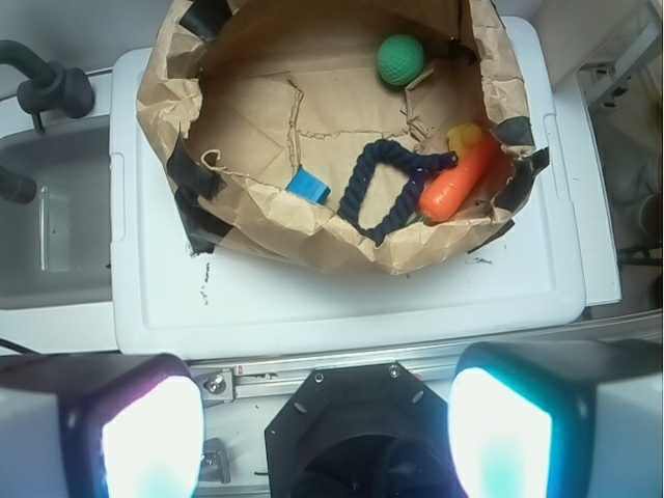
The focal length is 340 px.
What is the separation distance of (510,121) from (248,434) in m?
0.29

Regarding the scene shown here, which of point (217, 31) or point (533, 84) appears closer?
point (217, 31)

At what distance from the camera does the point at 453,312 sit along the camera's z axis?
28.1cm

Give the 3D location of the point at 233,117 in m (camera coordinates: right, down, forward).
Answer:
(-0.072, -0.120, 0.299)

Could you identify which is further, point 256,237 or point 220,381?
point 220,381

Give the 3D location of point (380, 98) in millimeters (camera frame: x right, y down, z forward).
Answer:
(57, -138, 300)

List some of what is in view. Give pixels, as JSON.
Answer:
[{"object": "black hexagonal base plate", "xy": [353, 419]}]

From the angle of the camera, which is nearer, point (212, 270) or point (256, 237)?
point (256, 237)

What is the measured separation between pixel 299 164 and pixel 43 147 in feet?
0.85

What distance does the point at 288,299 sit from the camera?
0.29 metres

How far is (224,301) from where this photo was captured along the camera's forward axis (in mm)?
288

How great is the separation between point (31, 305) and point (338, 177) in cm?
30.7

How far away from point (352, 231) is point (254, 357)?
0.536 feet

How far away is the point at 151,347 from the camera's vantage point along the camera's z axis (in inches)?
11.28

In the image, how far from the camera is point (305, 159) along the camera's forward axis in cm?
29.5

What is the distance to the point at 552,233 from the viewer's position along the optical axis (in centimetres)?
28.6

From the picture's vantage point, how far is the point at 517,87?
19.3 centimetres

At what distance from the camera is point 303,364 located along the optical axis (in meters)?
0.28
